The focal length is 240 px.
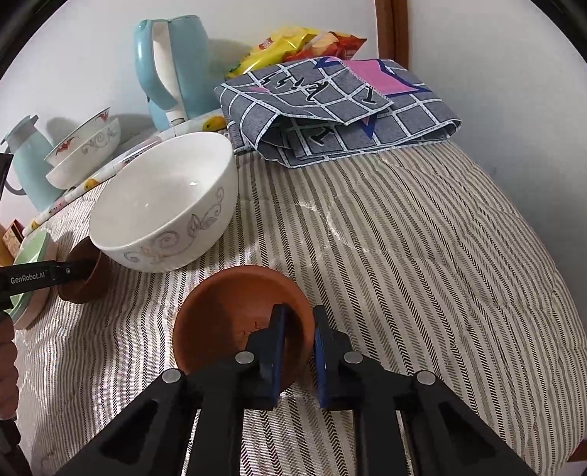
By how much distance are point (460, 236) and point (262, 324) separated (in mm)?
156

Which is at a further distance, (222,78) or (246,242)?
(222,78)

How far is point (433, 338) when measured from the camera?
0.359 ft

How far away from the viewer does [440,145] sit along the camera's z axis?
0.750ft

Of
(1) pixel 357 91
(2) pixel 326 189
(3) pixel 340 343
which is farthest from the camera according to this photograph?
(1) pixel 357 91

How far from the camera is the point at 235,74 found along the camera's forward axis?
32.4cm

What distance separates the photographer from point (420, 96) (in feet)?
0.734

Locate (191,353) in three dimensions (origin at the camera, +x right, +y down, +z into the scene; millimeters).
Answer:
(-53, 58, 104)

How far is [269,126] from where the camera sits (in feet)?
0.573

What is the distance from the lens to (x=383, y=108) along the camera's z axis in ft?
0.725

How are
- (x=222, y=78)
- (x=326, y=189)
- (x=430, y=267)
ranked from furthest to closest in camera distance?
(x=222, y=78) → (x=326, y=189) → (x=430, y=267)

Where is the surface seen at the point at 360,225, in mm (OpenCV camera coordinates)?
(49, -9, 168)

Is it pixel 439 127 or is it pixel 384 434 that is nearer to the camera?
pixel 384 434

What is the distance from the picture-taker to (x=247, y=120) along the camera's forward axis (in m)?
0.194

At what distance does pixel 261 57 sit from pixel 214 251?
13.42 inches

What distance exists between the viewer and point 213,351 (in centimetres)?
11.5

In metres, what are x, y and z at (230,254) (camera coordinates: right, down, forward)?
(-0.045, 0.011, 0.167)

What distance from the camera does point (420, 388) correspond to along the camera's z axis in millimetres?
56

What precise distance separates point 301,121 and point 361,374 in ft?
0.760

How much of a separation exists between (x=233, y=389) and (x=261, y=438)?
0.209 ft

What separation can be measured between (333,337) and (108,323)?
177 millimetres

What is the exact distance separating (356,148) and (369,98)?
0.077 meters

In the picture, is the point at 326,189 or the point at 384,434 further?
the point at 326,189
